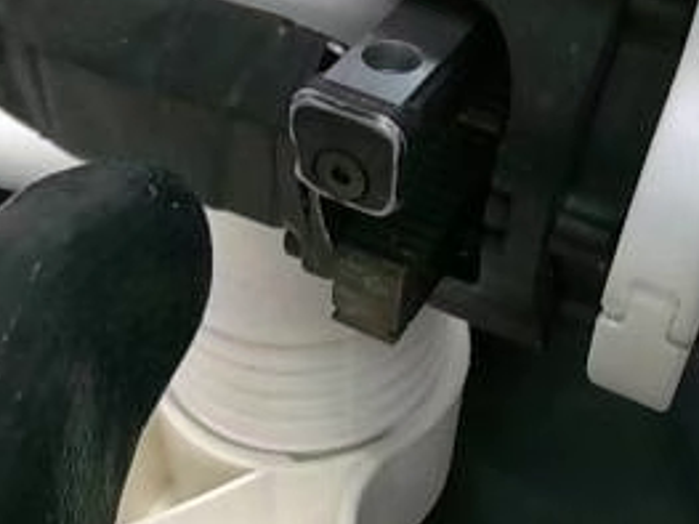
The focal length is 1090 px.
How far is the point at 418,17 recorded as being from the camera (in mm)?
123

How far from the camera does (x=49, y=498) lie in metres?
0.066

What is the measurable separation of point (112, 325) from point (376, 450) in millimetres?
128

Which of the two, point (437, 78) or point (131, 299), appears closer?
point (131, 299)

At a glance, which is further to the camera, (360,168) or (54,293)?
(360,168)

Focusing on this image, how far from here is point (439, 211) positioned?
5.11 inches

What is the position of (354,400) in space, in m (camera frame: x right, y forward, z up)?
(0.001, 0.197, -0.024)

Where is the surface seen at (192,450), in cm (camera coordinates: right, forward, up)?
(-2.9, 20.7, -3.4)

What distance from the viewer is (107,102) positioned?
0.143 metres

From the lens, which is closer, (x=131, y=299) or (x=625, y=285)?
(x=131, y=299)

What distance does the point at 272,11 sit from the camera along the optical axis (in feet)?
0.448

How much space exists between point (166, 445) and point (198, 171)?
84 millimetres

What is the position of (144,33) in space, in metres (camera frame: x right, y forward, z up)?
(-0.027, 0.139, 0.030)

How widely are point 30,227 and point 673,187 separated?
0.063 meters

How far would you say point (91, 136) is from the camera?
15.2cm

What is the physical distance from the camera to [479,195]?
13.4 centimetres

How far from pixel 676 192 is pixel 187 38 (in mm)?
64

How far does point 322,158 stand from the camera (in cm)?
12.0

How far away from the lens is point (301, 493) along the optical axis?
201mm

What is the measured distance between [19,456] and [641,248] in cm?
7.0

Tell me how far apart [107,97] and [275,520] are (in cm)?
9.4
